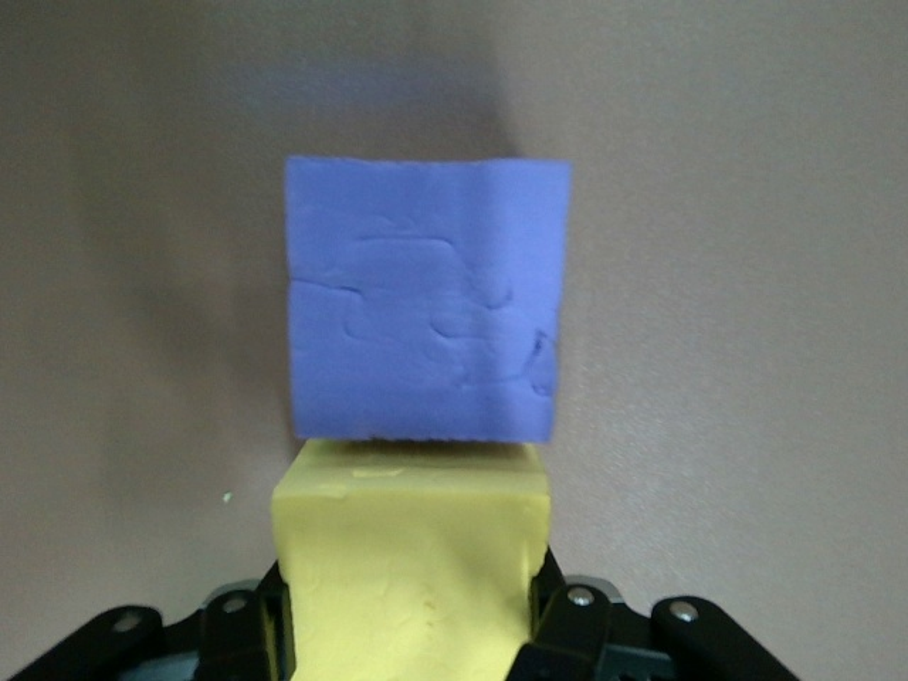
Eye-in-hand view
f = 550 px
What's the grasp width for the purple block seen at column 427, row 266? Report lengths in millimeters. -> 59 mm
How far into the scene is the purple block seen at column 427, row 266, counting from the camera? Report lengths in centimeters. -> 11.9 cm
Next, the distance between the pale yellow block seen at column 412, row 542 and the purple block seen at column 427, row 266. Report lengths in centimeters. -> 6.0 cm
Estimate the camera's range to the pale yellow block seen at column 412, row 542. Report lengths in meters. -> 0.119 m
